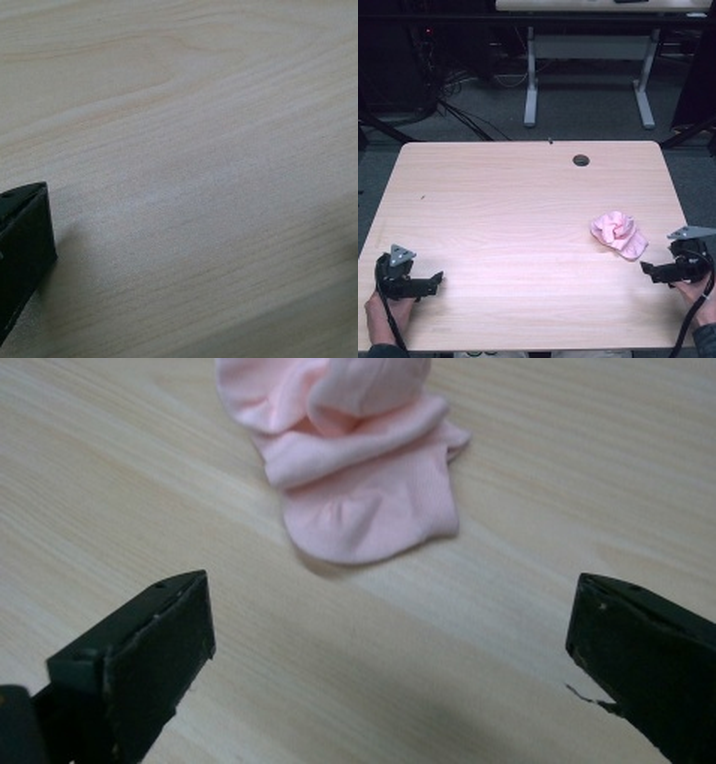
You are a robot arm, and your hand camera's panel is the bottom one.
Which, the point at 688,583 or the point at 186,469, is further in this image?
the point at 186,469

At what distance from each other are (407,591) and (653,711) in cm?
9.2

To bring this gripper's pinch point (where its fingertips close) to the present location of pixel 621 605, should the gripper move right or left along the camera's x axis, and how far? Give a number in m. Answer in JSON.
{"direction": "right", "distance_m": 0.043}

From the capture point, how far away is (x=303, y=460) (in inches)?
5.97

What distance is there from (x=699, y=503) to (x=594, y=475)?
0.146 feet

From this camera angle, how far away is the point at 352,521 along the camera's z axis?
0.505ft

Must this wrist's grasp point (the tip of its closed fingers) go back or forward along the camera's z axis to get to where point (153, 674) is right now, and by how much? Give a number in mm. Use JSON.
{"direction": "back", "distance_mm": 48}

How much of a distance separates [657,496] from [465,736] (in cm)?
13.8

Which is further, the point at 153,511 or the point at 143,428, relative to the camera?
the point at 143,428

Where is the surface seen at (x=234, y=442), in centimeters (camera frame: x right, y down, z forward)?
(-6.3, -6.0, 18.6)

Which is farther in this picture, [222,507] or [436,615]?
[222,507]

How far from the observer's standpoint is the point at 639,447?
17.6cm

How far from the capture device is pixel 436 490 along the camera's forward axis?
15.9 centimetres

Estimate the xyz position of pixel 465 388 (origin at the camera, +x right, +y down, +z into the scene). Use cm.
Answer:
(5.8, -9.3, 19.6)

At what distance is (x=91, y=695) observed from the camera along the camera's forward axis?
0.176 ft

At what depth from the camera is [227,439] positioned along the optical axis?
18.7cm

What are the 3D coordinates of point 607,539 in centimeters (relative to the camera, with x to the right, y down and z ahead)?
(10.7, -0.9, 15.7)

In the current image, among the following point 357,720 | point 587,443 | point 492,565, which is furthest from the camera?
point 587,443

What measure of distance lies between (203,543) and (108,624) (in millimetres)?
106

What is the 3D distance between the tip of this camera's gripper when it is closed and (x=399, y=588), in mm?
40

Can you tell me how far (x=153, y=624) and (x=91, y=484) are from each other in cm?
15.6

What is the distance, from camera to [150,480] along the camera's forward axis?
0.18m

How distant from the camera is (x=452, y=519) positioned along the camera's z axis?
156 mm

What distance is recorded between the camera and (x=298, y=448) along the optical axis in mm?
154

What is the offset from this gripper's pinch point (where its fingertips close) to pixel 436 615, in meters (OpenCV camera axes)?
(0.023, 0.015, 0.034)

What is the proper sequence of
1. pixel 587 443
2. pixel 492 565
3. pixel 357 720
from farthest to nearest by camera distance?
pixel 587 443 → pixel 492 565 → pixel 357 720
